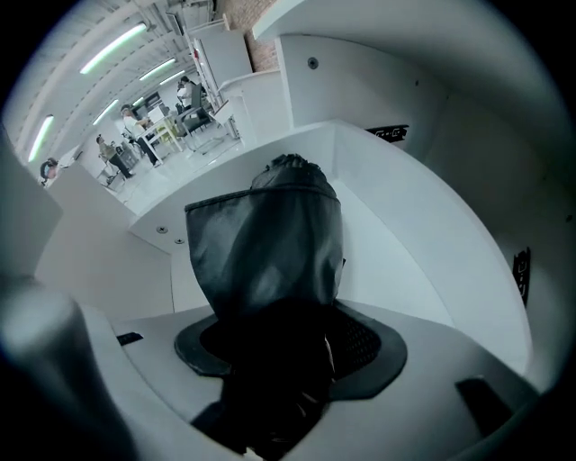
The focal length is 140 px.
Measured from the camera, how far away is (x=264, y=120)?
22.94 inches

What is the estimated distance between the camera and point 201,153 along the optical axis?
175.3 centimetres

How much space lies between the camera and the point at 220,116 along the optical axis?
99.6cm

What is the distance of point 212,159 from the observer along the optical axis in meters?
1.556

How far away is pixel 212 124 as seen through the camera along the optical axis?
240.7cm

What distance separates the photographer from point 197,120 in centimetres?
135.3

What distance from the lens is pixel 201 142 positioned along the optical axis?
1.991m

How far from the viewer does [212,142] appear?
1882mm
